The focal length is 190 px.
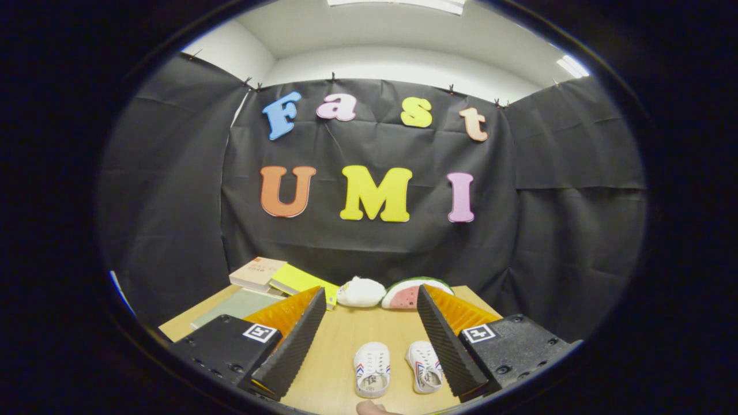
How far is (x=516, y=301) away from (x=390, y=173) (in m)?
1.162

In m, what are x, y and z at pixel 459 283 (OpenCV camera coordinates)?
(0.481, 0.466, 0.903)

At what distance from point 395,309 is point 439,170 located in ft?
2.547

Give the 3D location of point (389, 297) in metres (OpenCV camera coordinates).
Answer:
(0.055, 0.357, 0.615)

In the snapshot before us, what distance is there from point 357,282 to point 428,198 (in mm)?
561

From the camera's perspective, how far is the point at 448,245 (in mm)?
903

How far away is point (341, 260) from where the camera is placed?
2.819 feet

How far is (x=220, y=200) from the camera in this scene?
0.779m

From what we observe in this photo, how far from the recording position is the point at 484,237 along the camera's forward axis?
91.3 centimetres

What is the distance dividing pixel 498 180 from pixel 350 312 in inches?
42.95

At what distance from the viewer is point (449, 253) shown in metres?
0.903

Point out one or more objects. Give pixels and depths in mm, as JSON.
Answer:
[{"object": "table", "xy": [340, 340], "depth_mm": 393}]

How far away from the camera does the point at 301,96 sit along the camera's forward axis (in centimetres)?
84.6

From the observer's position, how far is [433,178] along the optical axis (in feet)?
2.953

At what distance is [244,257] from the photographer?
81.4 cm
